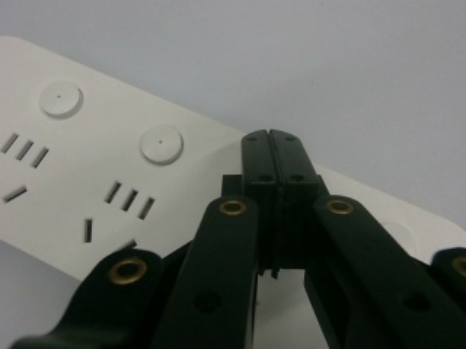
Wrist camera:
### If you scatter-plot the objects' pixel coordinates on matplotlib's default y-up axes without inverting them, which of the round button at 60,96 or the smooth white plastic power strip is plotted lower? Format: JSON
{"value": "the round button"}

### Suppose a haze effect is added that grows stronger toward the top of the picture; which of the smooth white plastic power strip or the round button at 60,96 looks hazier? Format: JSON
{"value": "the round button"}

